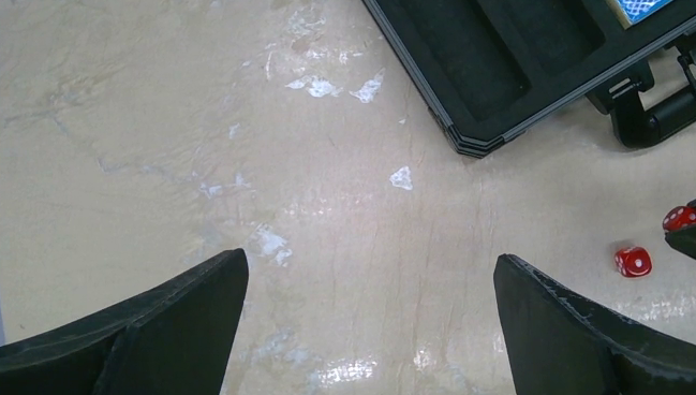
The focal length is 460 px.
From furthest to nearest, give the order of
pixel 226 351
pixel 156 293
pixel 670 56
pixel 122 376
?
pixel 670 56
pixel 226 351
pixel 156 293
pixel 122 376

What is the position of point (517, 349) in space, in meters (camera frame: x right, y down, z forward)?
(0.044, 0.040, 0.118)

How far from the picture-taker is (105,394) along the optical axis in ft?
0.258

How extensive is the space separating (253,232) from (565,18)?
26.6 centimetres

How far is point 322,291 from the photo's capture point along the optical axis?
0.352 meters

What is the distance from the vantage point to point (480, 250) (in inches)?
12.98

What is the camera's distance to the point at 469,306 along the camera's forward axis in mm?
332

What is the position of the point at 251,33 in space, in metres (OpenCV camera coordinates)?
(-0.073, -0.125, 0.358)

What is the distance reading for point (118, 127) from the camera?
37.9cm

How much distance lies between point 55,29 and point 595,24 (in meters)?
0.404

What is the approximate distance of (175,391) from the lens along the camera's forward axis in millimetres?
103

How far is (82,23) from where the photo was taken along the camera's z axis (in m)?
0.383

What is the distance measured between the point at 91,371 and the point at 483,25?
0.927 ft

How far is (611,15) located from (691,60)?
67 mm

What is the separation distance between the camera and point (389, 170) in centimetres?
34.1

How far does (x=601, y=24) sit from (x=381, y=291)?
230mm

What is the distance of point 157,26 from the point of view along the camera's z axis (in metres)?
0.372

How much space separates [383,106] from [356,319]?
159mm

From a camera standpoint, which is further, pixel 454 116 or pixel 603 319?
pixel 454 116

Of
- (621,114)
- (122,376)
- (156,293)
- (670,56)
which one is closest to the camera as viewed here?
(122,376)

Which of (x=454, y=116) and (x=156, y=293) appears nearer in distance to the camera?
(x=156, y=293)

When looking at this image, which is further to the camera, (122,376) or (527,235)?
(527,235)

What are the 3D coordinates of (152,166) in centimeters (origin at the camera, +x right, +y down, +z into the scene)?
(-15.1, -2.4, 37.5)
